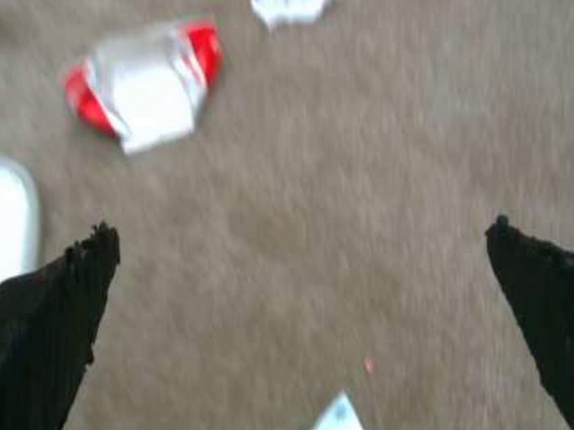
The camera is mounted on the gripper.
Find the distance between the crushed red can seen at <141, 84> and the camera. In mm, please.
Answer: 420 mm
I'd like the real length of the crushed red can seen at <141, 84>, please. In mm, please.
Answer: 138 mm
